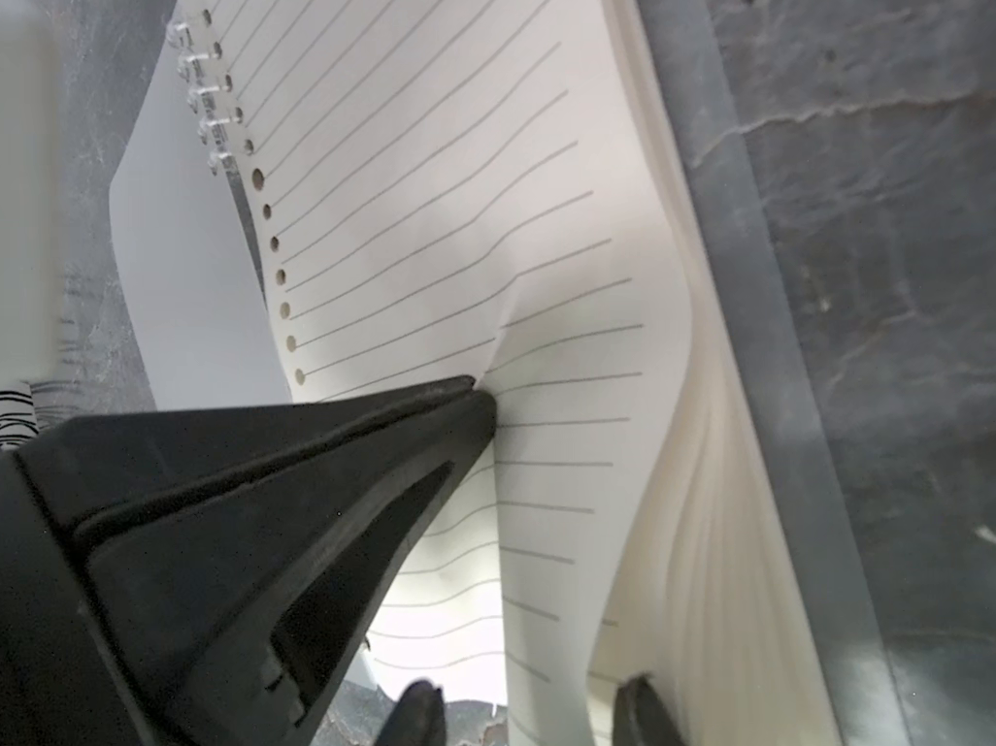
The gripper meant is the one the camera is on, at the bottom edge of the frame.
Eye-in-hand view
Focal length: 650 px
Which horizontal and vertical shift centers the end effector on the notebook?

3 centimetres to the left; 8 centimetres up.

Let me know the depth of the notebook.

About 14 centimetres.

